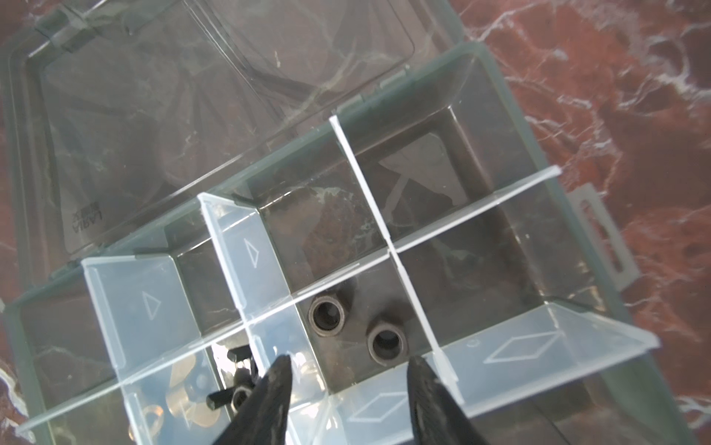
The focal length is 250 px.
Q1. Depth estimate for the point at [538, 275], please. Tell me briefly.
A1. I'd estimate 14.2 centimetres.

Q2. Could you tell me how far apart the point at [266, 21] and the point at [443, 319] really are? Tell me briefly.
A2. Straight line: 22.6 centimetres.

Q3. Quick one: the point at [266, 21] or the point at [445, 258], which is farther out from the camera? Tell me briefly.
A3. The point at [266, 21] is more distant.

